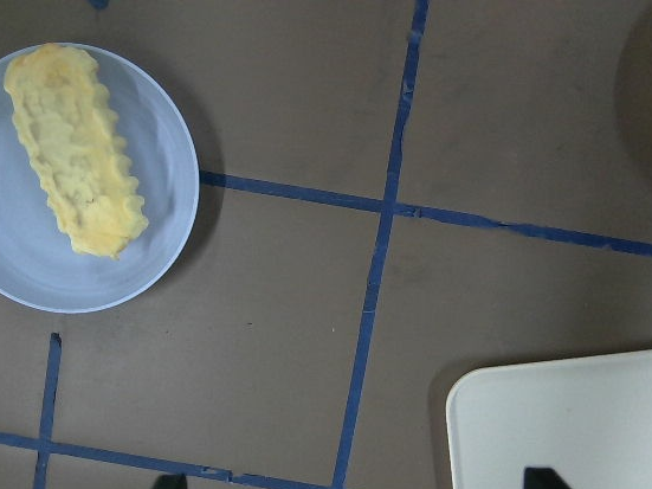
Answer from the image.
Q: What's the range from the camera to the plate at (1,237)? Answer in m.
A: Somewhere near 0.434 m.
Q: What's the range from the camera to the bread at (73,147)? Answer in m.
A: Somewhere near 0.386 m.
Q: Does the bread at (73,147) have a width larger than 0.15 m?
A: no
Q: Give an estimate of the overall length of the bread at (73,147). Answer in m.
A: It measures roughly 0.155 m.
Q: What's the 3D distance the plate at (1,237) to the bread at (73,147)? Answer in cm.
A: Just about 10.9 cm.
